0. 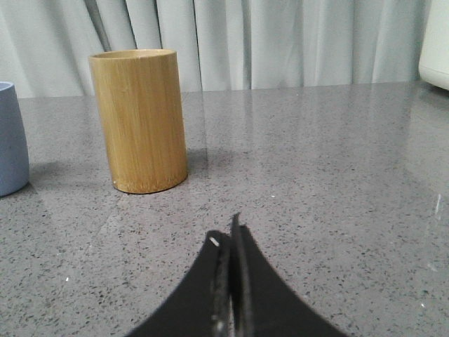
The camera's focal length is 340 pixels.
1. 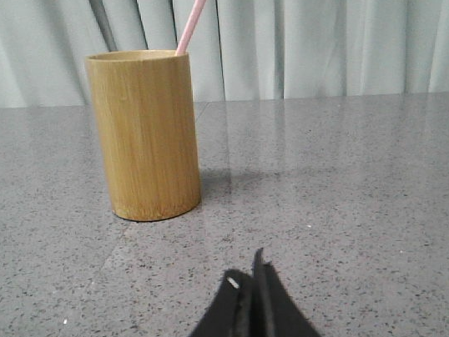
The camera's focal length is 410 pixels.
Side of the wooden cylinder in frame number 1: left.
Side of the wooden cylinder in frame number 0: left.
